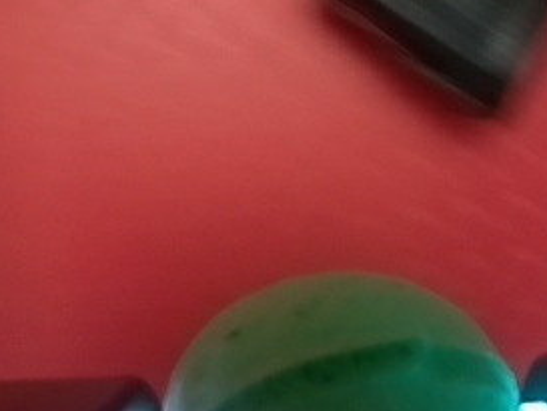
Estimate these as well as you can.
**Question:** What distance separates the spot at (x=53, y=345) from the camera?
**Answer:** The depth is 12.5 cm.

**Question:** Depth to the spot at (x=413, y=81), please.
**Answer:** Around 12.8 cm.

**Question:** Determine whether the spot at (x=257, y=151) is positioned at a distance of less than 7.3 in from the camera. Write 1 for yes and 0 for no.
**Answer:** 1

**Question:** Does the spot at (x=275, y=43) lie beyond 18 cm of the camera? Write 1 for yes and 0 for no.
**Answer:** 0

